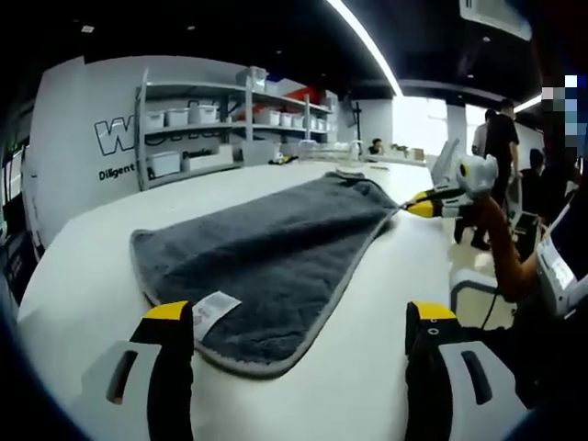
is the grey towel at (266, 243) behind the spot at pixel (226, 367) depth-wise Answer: yes
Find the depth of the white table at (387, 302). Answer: 15.1 centimetres
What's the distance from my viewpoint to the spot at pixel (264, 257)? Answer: 21.7 centimetres
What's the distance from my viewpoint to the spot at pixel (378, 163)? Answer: 167.0 centimetres
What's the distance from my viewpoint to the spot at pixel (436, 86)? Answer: 336.4 centimetres
